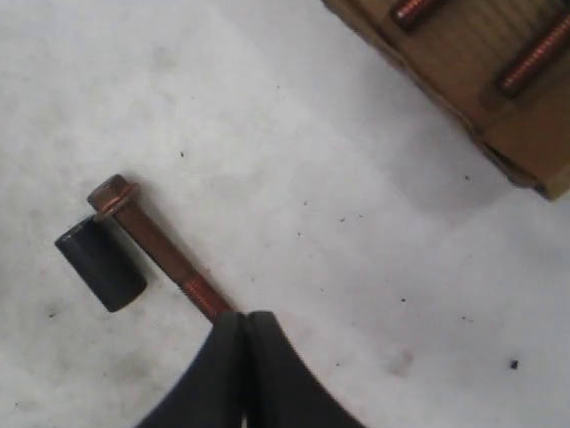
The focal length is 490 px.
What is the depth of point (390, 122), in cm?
17.3
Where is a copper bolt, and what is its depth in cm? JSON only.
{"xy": [113, 200], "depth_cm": 17.8}
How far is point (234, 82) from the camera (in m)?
0.174
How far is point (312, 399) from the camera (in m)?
0.079
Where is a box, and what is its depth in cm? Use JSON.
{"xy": [456, 55], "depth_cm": 16.3}
